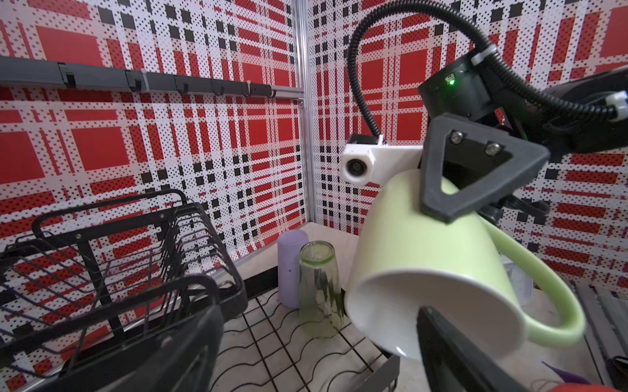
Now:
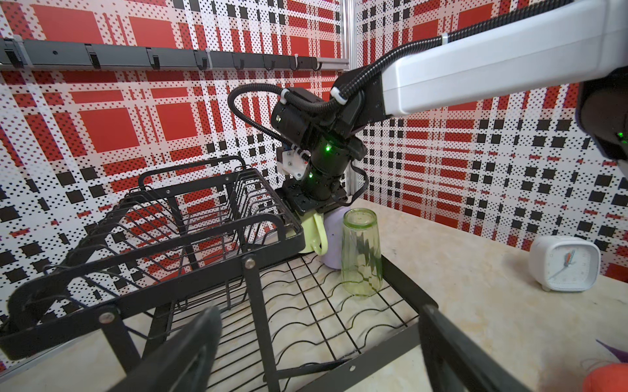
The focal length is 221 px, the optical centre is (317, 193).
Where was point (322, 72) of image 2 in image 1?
[277, 99]
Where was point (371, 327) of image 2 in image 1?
[333, 376]
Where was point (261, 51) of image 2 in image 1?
[210, 75]
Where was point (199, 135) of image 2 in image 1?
[131, 164]
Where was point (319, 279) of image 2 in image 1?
[275, 323]
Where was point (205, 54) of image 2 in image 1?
[140, 75]
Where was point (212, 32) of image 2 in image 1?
[150, 52]
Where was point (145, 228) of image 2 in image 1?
[45, 282]
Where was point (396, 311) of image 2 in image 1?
[358, 352]
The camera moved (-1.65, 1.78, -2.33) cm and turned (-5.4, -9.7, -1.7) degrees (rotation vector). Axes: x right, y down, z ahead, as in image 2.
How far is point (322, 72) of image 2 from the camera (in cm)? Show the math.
In image 1: (277, 99)
Lens distortion: small, but non-square pixels can throw off triangulation
Depth by eye ~ 72.0 cm
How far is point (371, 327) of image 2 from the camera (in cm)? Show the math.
In image 1: (333, 376)
Lens distortion: small, but non-square pixels can throw off triangulation
Depth by eye ~ 37.6 cm
